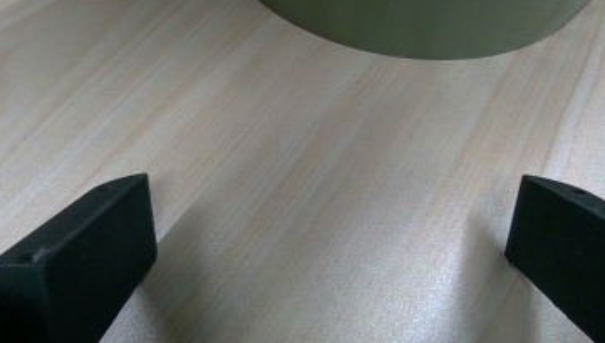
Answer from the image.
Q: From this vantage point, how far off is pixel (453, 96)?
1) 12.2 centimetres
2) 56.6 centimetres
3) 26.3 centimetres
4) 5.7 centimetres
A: 1
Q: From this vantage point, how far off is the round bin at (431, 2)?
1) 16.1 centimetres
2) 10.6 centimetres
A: 2
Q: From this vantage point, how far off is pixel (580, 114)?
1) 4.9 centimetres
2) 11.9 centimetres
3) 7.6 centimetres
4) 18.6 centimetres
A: 2
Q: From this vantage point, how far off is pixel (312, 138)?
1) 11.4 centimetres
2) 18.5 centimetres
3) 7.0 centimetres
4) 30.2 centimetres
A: 1
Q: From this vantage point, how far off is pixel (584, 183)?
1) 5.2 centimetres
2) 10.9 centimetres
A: 2
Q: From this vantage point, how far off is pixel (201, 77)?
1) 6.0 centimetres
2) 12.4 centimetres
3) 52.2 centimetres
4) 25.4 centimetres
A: 2
